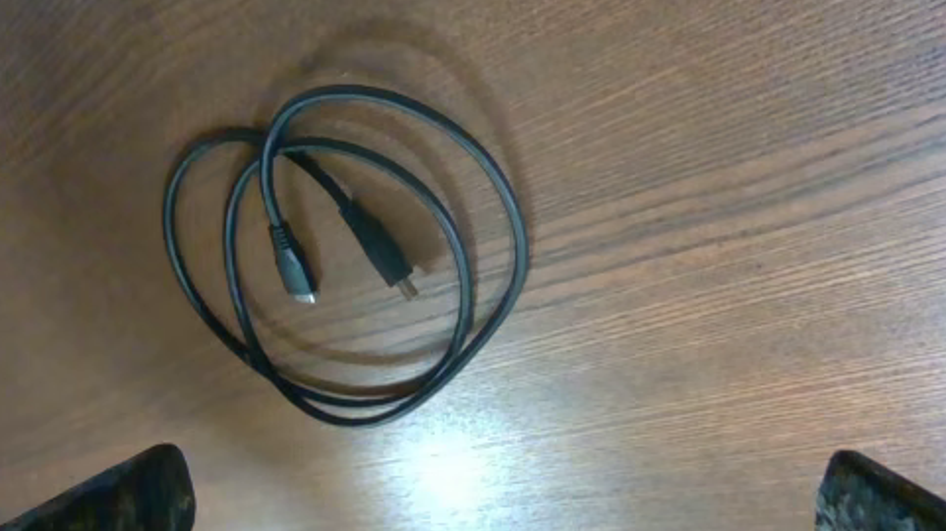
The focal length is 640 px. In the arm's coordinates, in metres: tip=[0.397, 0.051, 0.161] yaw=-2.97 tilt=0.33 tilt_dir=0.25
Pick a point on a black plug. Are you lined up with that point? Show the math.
Black plug: at (384, 254)
Going straight down, the gripper lands at: (653, 167)
Offset right in the picture ≈ -0.112 m
Offset up in the picture ≈ -0.051 m
Picture right, in the arm's axes = (cos(yaw), sin(yaw)) = (cos(-2.97), sin(-2.97)) = (-0.985, -0.171)
Picture up, in the arm's axes = (-sin(yaw), cos(yaw)) = (0.171, -0.985)
Move = offset right × picture right + offset up × picture up = -0.112 × (-0.985, -0.171) + (-0.051) × (0.171, -0.985) = (0.102, 0.069) m
Goal = tip + move = (0.397, 0.051) + (0.102, 0.069) = (0.499, 0.120) m
Length of the move = √(0.102² + 0.069²) = 0.123 m
Lined up (within 0.02 m)? 0.123 ≥ 0.02, so no
